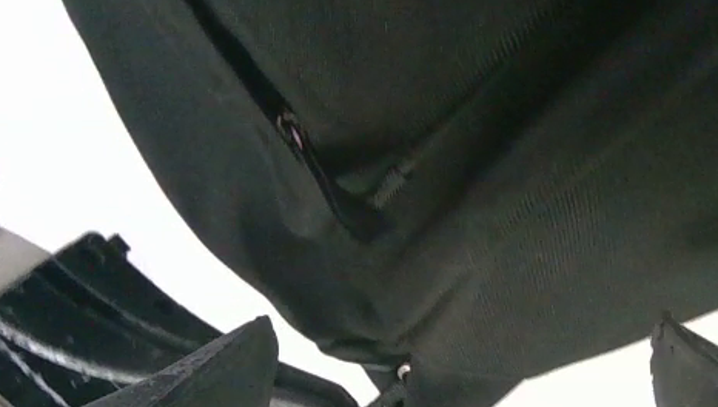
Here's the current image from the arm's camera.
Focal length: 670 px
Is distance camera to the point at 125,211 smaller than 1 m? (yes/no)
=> Yes
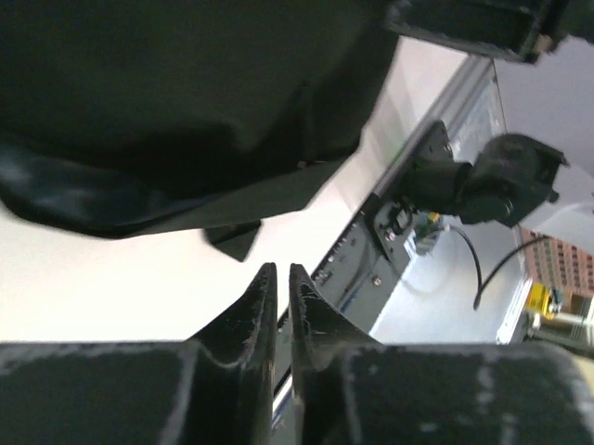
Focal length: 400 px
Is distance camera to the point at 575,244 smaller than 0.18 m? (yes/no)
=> No
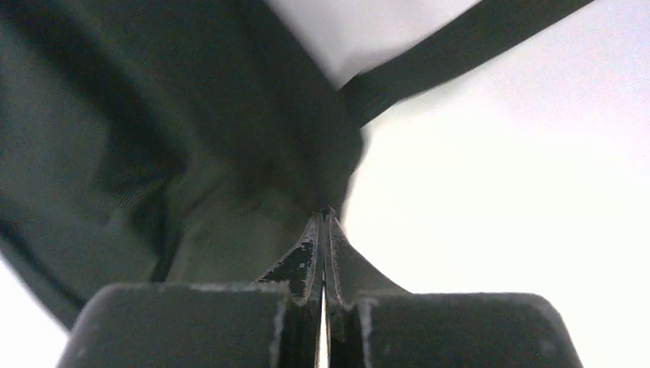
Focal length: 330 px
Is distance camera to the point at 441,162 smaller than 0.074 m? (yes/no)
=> No
